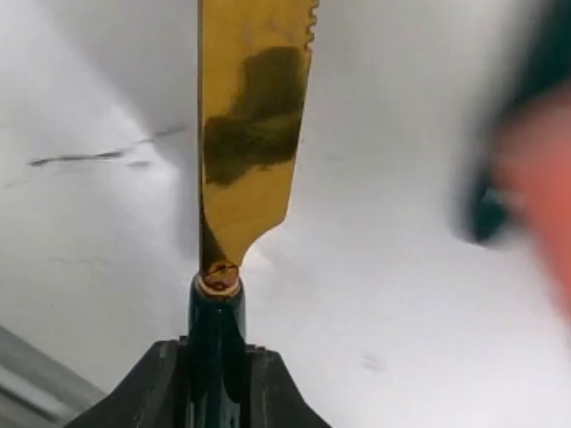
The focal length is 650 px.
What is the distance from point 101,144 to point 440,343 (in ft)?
0.453

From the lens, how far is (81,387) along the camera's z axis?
0.728 feet

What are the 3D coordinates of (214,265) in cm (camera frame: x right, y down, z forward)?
(-1.3, 1.0, 11.9)

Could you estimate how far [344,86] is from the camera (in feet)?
0.528

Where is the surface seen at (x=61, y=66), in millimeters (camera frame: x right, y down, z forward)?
(-51, -33, 147)

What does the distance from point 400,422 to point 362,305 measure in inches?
3.06

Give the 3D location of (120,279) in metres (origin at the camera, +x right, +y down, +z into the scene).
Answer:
(-0.049, 0.019, 0.190)

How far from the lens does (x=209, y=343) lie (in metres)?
0.123

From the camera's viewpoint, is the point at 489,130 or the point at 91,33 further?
the point at 489,130

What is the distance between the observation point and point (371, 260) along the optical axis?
0.200 metres

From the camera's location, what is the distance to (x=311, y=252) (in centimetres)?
19.4

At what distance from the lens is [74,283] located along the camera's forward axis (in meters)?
0.189

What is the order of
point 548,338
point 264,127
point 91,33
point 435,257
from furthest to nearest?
point 548,338 → point 435,257 → point 91,33 → point 264,127

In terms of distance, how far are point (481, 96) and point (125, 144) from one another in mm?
89

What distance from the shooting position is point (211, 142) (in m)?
0.106

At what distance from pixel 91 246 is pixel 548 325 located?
159 mm

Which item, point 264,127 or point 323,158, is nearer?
point 264,127

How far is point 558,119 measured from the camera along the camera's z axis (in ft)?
0.477

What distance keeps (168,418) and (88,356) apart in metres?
0.127

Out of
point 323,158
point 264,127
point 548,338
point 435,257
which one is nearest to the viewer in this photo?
point 264,127

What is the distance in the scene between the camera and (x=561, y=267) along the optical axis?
0.183m

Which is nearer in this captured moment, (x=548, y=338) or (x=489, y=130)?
(x=489, y=130)

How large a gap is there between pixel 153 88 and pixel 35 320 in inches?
3.50
